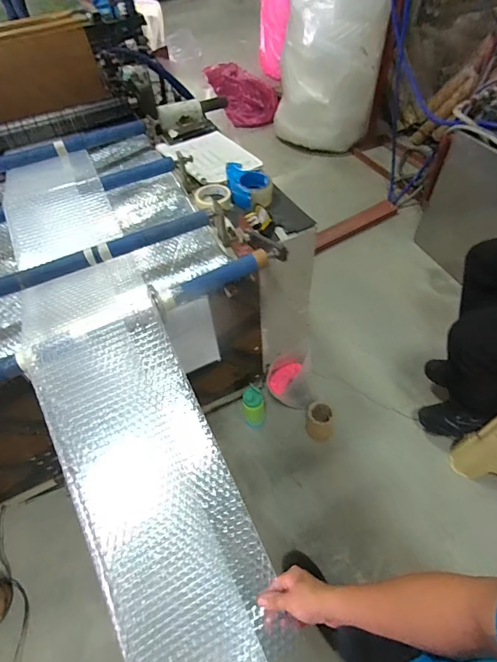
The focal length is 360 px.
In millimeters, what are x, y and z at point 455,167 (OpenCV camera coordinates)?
(904, -713, 1556)

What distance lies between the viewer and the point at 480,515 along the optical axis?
116.1 cm

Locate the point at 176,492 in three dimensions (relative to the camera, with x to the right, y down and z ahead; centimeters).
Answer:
(-11.2, 24.9, 55.1)

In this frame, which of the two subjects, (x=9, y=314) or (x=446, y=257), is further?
(x=446, y=257)

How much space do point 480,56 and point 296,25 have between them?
0.995m

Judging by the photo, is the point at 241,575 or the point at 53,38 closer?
the point at 241,575

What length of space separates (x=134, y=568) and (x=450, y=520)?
3.546 feet

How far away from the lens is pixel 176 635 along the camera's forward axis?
0.497 metres

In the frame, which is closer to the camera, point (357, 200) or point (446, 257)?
point (446, 257)

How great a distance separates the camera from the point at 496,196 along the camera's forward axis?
143.1cm

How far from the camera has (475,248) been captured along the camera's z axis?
994mm

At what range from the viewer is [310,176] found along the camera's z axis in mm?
2137

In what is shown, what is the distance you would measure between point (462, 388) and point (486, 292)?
0.282 meters

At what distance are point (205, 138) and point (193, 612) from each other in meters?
1.228

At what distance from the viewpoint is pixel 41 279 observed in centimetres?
72.6

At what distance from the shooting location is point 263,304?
3.331ft

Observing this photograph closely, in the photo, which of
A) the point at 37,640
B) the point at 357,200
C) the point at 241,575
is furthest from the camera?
the point at 357,200

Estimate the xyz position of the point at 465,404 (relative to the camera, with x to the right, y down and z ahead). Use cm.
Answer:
(64.3, 21.8, 105.8)

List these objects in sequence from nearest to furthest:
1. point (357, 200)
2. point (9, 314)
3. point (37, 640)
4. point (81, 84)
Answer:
point (9, 314), point (37, 640), point (81, 84), point (357, 200)

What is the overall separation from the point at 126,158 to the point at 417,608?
1.276m

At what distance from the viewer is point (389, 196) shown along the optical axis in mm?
2090

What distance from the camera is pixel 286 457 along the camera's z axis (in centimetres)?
134.7

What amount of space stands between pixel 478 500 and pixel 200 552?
108.4 centimetres
